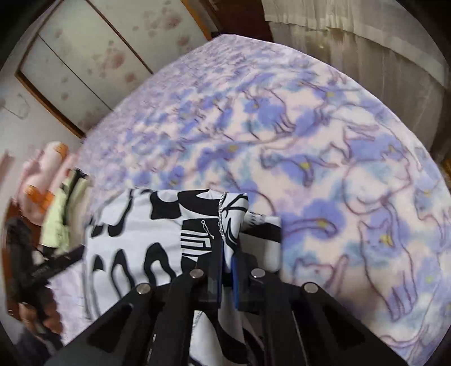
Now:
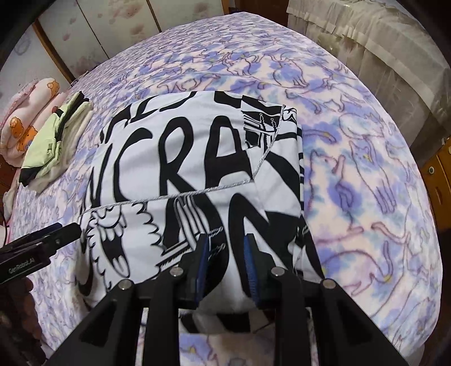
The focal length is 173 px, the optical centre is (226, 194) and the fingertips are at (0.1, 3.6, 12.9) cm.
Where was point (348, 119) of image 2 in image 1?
[358, 175]
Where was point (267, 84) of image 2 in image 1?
[238, 147]
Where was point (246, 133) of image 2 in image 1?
[183, 263]
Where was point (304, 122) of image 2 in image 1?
[287, 207]
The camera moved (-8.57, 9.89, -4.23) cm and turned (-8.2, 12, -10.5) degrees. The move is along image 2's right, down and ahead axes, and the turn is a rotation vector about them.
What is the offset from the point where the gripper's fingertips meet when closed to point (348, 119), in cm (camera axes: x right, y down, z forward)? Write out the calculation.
In image 1: (358, 175)
Lens distortion: too large to triangulate
Depth ≈ 20.0 cm
Right of the camera ≈ 19.1 cm
Down from the camera ≈ -11.7 cm
Offset = (right, down, depth) - fingertips = (19.1, -11.7, 20.0) - (0.1, 3.6, 12.9) = (19.0, -15.3, 7.1) cm
Between the fingers? no
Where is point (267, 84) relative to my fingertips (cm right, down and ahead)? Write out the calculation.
In image 1: (238, 147)
Lens distortion: too large to triangulate
Depth ≈ 24.6 cm
Right of the camera ≈ 7.1 cm
Down from the camera ≈ -18.8 cm
Offset = (right, down, depth) - fingertips = (7.1, -18.8, 24.6) - (0.1, 3.6, 12.9) = (7.0, -22.4, 11.7) cm
Between the fingers? no
